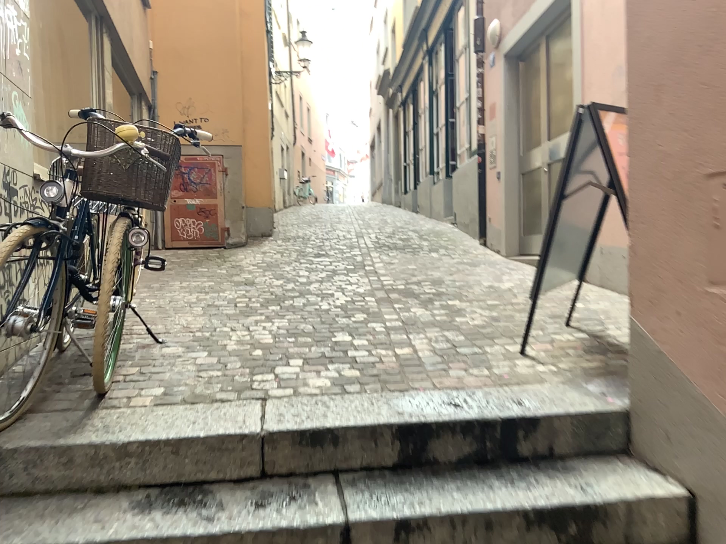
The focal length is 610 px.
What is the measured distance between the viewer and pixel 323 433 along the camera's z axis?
6.44 ft

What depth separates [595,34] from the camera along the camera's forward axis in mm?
4453

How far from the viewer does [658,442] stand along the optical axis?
75.6 inches

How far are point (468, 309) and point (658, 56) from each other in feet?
7.37

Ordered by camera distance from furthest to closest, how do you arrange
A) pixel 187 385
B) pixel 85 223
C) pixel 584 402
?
pixel 85 223 → pixel 187 385 → pixel 584 402

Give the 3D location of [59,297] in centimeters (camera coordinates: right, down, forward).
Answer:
(-108, 9, 221)

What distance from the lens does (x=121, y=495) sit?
1.83m

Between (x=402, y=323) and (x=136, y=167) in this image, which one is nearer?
(x=136, y=167)

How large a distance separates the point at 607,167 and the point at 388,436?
1.54 m

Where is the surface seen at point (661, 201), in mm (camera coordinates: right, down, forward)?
(938, -220, 1874)

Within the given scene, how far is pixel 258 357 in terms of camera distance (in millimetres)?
2850

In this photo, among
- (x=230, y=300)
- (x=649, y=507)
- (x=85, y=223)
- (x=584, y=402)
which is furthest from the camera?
(x=230, y=300)

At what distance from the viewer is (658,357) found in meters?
1.91

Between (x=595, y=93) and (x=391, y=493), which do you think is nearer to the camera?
(x=391, y=493)

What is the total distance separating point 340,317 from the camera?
12.2 ft

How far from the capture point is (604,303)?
3.85 metres

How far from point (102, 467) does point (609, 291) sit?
337 centimetres

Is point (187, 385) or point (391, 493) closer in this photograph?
point (391, 493)

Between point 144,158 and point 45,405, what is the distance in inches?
38.8

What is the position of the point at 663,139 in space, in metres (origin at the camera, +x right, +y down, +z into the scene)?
(0.93, -0.40, 1.84)

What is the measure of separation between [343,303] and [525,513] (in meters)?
2.52

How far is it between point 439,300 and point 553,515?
2.50 m

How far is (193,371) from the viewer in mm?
2627
